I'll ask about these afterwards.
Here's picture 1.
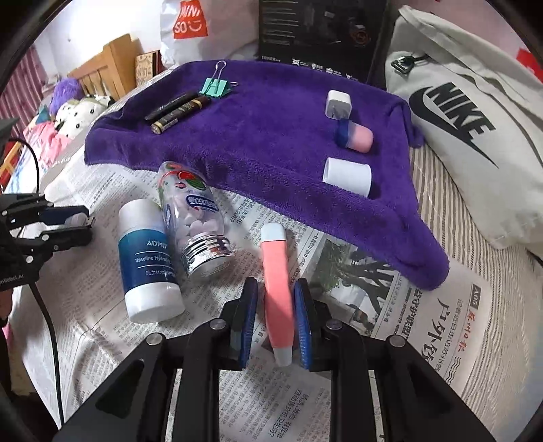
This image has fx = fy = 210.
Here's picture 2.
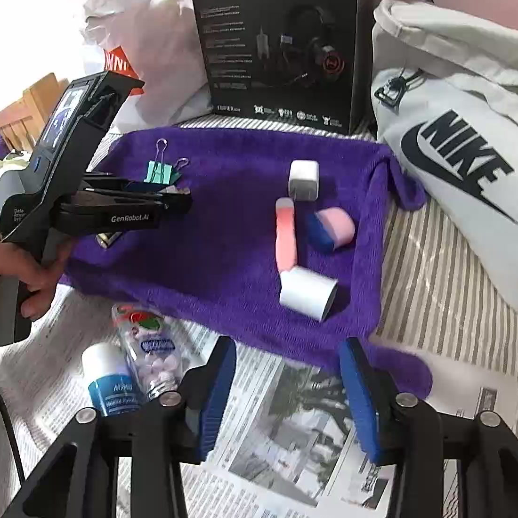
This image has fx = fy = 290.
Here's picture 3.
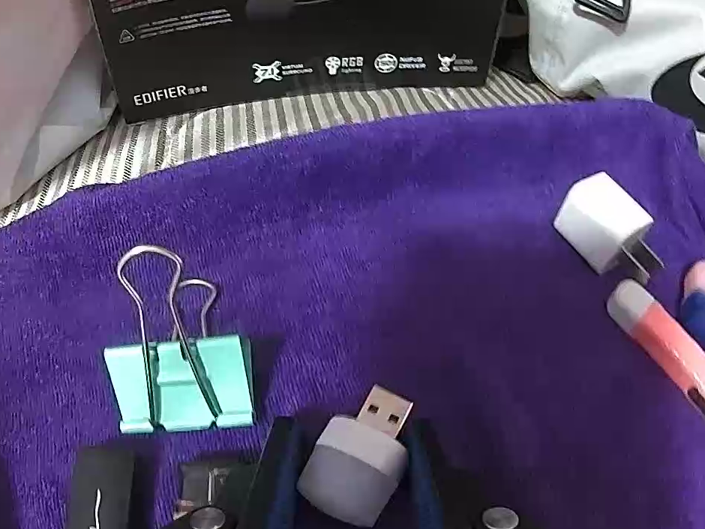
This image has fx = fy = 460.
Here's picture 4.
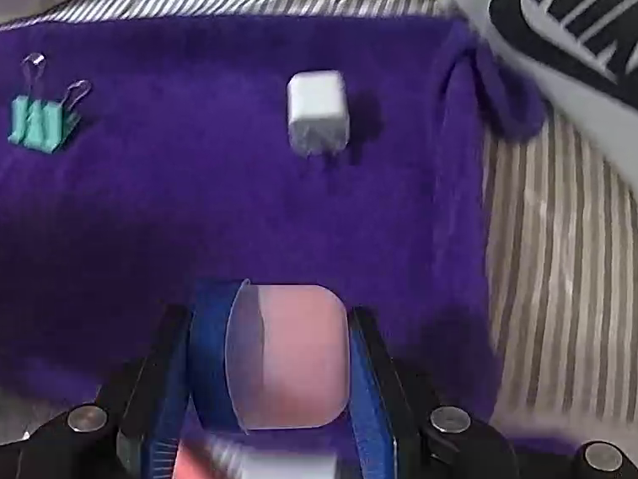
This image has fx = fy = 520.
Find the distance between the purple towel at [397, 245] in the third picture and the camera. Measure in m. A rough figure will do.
0.16 meters.
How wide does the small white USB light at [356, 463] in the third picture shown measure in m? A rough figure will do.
0.02 meters.
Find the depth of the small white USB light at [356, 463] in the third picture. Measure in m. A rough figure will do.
0.11 meters.
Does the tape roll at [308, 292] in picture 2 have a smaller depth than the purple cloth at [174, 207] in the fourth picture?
Yep.
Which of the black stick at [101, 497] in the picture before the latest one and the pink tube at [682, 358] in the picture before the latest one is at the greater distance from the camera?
The pink tube.
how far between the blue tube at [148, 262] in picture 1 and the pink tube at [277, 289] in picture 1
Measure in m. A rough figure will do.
0.07 meters.
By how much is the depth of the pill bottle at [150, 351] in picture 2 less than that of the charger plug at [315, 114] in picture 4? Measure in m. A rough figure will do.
0.07 meters.
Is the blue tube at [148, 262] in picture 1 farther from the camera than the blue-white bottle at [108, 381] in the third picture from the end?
Nope.
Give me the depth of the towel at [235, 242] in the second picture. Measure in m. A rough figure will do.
0.24 meters.
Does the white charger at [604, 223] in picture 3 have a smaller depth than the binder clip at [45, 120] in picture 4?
Yep.
